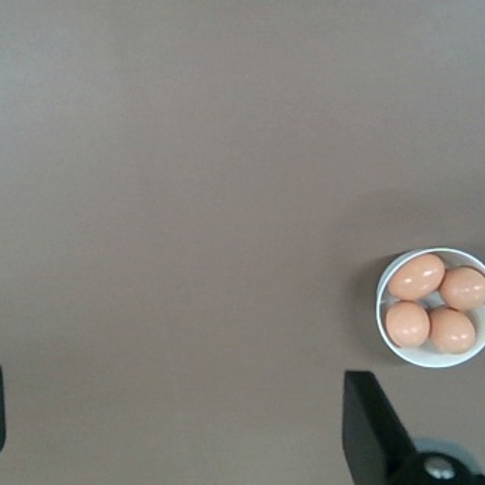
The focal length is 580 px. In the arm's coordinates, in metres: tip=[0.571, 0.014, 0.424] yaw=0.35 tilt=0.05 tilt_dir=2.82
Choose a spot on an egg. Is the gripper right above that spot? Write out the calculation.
Egg: at (417, 278)
Where the gripper would land: (217, 194)
Offset right in the picture ≈ 0.190 m
Offset up in the picture ≈ -0.079 m
Picture right, in the arm's axes = (cos(yaw), sin(yaw)) = (cos(0.35), sin(0.35)) = (0.939, 0.343)
Picture up, in the arm's axes = (-sin(yaw), cos(yaw)) = (-0.343, 0.939)
Move = offset right × picture right + offset up × picture up = 0.190 × (0.939, 0.343) + (-0.079) × (-0.343, 0.939) = (0.206, -0.009) m
New position = tip + move = (0.571, 0.014) + (0.206, -0.009) = (0.777, 0.005) m
Length of the move = √(0.206² + (-0.009)²) = 0.206 m
Lined up (within 0.02 m)? 0.206 ≥ 0.02, so no
